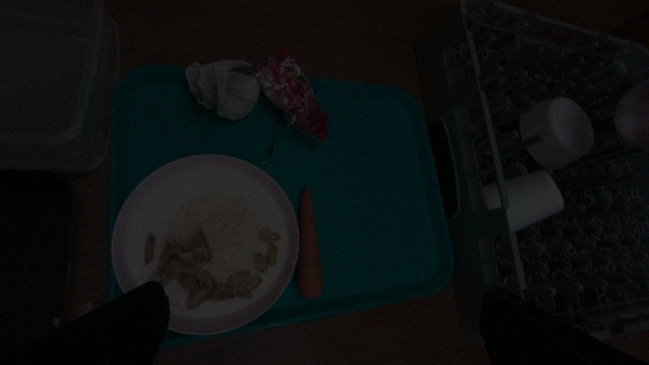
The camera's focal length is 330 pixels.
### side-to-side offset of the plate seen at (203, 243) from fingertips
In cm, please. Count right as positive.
-12.7

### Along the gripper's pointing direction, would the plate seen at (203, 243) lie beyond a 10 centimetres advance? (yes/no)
yes

